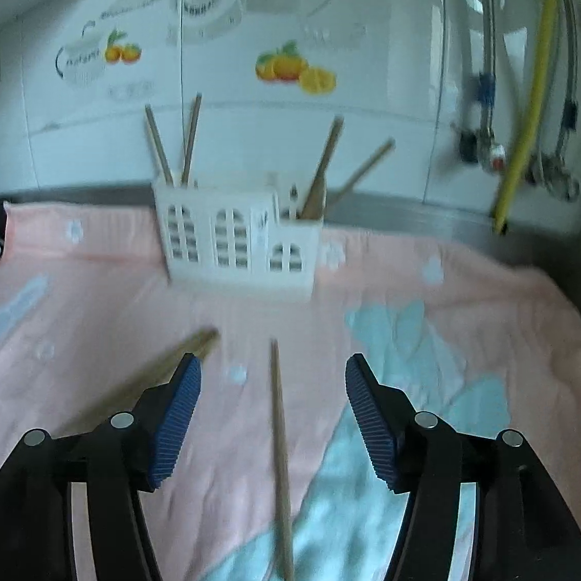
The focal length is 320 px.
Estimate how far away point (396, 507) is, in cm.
17.8
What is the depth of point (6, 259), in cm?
45.6
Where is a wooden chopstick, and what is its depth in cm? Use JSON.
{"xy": [278, 419], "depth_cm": 25.5}
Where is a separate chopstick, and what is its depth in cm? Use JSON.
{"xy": [196, 105], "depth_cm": 36.0}
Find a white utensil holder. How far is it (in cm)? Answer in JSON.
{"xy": [230, 231], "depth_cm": 34.0}
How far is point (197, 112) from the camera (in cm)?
36.5
